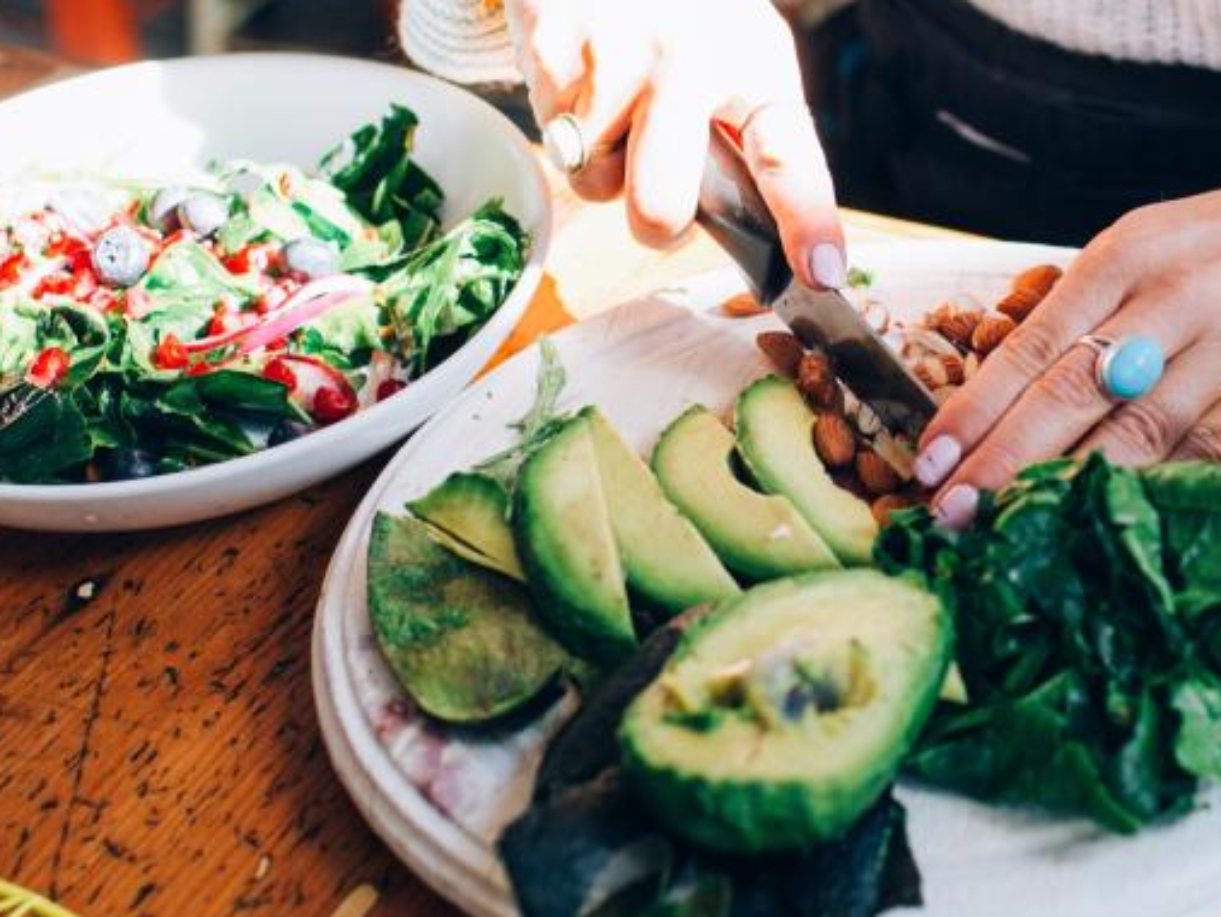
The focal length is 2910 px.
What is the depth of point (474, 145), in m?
0.96
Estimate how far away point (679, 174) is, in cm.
86.5
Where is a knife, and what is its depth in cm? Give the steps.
Pixel: (799, 300)
Opposite edges: (703, 153), (920, 437)
Size in the image = sqrt((920 - 703)**2 + (437 - 153)**2) = 357 px
Real size ~ 10.4 cm
Distance = focal length * real size / size in the image = 2910 * 10.4 / 357 = 84.8 cm
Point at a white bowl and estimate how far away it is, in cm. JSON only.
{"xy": [133, 141], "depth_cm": 99.2}
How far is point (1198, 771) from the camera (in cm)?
69.0
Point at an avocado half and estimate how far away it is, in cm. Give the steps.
Pixel: (787, 710)
Opposite edges: (650, 809), (942, 602)
Size in the image = sqrt((942 - 650)**2 + (809 - 602)**2) = 358 px
Real size ~ 8.3 cm
Distance = focal length * real size / size in the image = 2910 * 8.3 / 358 = 67.5 cm
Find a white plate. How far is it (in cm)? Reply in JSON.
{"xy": [968, 853], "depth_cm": 69.6}
